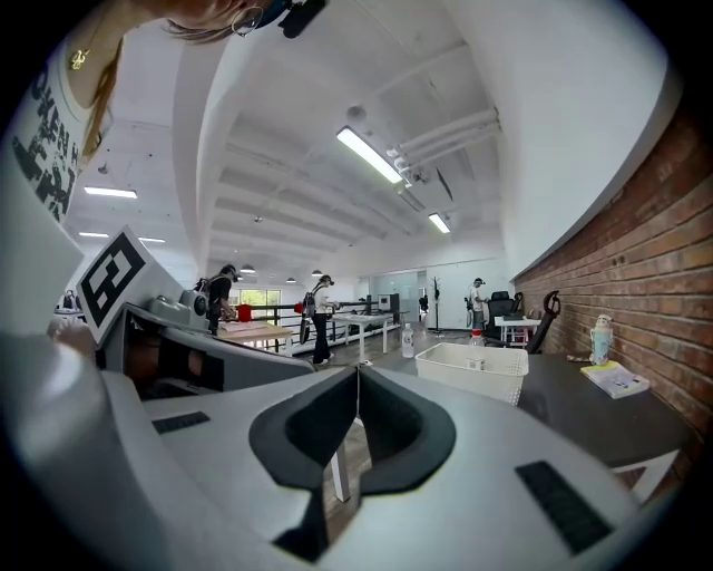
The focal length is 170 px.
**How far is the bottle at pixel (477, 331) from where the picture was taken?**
0.513 meters

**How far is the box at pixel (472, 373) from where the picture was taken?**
0.393 meters

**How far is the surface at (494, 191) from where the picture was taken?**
2.635 meters

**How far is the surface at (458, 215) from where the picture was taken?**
3.948 meters

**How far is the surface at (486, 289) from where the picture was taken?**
4.156 meters

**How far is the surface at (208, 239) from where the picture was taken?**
4.913 meters

